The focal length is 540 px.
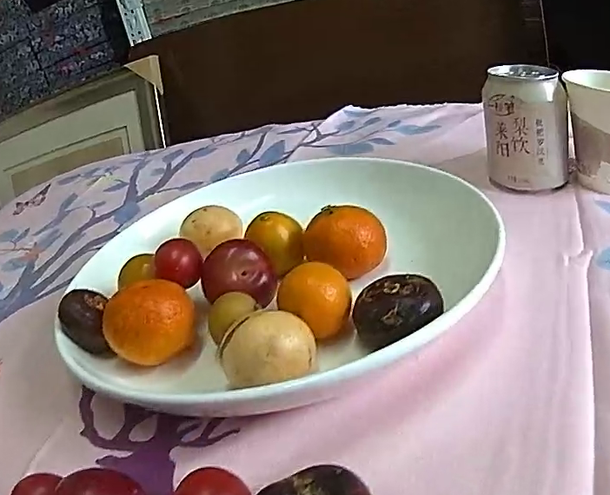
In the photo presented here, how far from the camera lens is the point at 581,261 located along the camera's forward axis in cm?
28.7

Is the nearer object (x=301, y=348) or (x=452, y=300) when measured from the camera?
(x=301, y=348)

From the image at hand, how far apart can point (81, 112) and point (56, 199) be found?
0.744 meters

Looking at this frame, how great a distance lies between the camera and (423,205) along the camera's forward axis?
344mm

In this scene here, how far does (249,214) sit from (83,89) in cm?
107.1

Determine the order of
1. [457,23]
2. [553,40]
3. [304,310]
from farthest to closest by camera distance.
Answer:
[457,23] → [553,40] → [304,310]

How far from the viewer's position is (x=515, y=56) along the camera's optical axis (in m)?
1.037

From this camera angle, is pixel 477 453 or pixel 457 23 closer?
pixel 477 453

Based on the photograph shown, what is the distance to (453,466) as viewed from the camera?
18.5cm

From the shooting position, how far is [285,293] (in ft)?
0.815

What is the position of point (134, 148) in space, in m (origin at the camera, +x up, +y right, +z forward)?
(0.256, -0.407, 1.256)

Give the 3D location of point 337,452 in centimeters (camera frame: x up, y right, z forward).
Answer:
(-8.1, 1.3, 20.2)

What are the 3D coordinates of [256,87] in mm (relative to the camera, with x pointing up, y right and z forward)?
(375, -106, 1200)

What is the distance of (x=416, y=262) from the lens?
307 mm

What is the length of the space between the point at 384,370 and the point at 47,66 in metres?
1.518

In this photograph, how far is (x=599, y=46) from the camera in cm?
89.9

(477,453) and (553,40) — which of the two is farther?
(553,40)

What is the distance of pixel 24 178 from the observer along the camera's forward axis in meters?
1.346

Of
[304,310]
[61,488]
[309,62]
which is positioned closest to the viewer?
[61,488]

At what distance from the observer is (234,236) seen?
0.350 meters

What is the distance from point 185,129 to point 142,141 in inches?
4.21

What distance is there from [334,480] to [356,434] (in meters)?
0.040

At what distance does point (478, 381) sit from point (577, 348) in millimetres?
54
